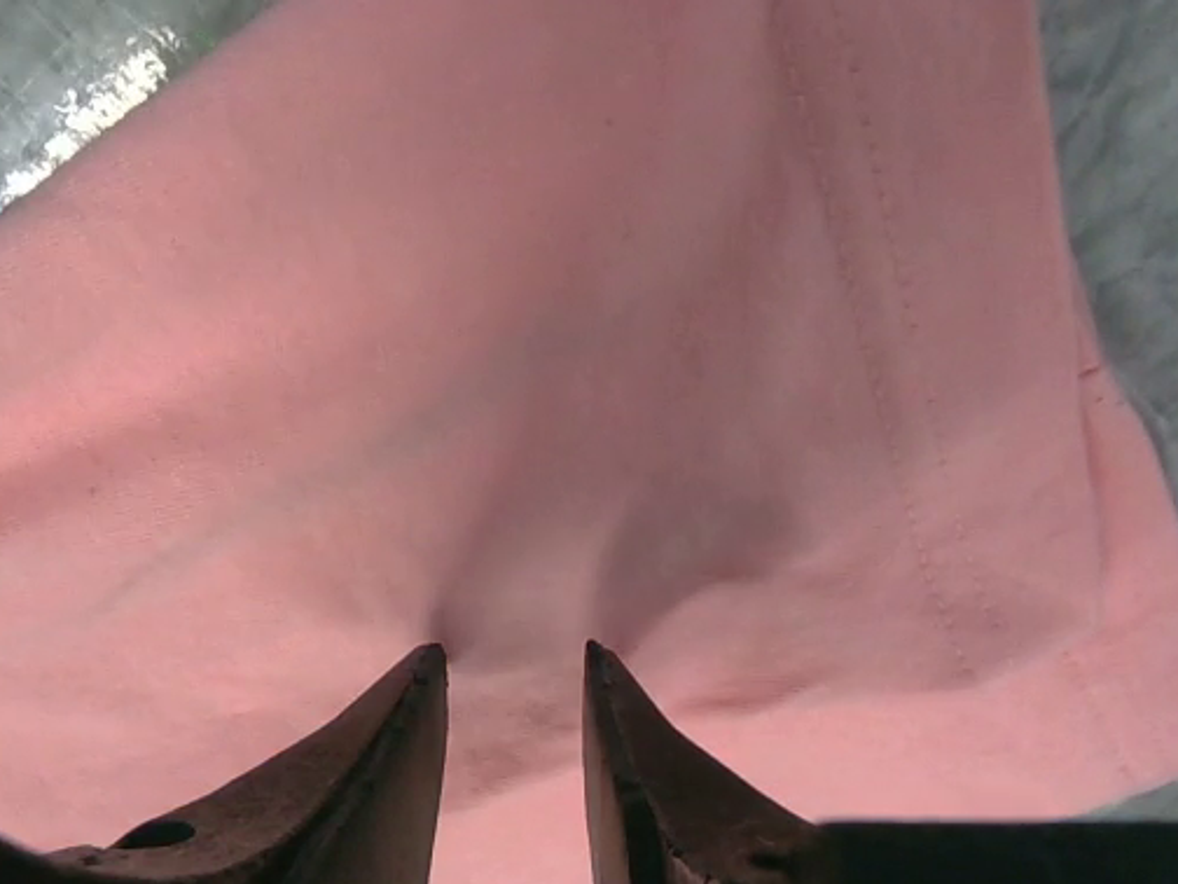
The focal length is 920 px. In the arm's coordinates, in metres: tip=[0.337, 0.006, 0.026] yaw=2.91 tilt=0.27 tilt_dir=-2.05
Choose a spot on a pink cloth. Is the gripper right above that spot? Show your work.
Pink cloth: pixel (503, 328)
Spot straight below the gripper: (510, 633)
Offset right in the image ~ 0.001 m
Offset up in the image ~ 0.054 m
Image right, in the arm's axes = (cos(yaw), sin(yaw)) = (cos(2.91), sin(2.91)) = (-0.973, 0.230)
Image up, in the arm's axes = (-sin(yaw), cos(yaw)) = (-0.230, -0.973)
Move = offset right * image right + offset up * image up = 0.001 * (-0.973, 0.230) + 0.054 * (-0.230, -0.973) = (-0.013, -0.052) m
Target = tip + move = (0.337, 0.006) + (-0.013, -0.052) = (0.324, -0.046) m
Length of the move = sqrt((-0.013)**2 + (-0.052)**2) = 0.054 m
Lined up (within 0.02 m)? 0.054 >= 0.02, so no
